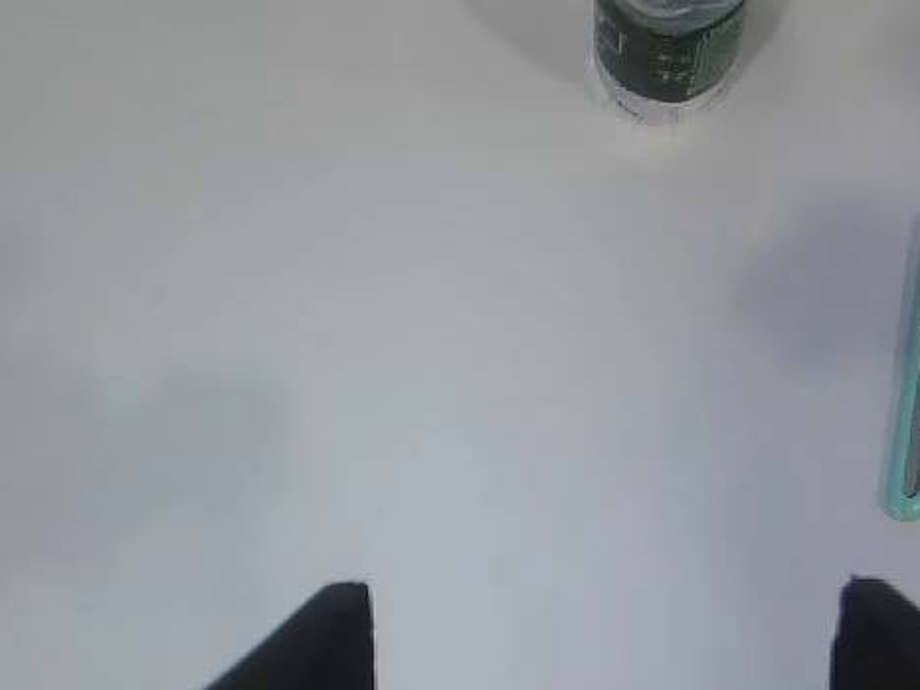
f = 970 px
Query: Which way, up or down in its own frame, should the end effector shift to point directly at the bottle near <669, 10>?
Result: up
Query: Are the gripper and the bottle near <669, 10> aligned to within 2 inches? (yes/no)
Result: no
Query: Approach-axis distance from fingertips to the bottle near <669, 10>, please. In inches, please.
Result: 10.4
